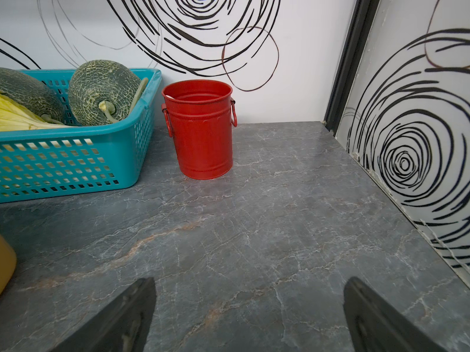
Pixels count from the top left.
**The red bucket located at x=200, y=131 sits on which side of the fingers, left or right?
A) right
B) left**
B

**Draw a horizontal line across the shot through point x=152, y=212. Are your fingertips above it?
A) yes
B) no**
B

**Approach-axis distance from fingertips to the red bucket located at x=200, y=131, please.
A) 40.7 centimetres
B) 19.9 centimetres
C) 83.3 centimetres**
B

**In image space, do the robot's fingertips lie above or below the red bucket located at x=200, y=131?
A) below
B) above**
A

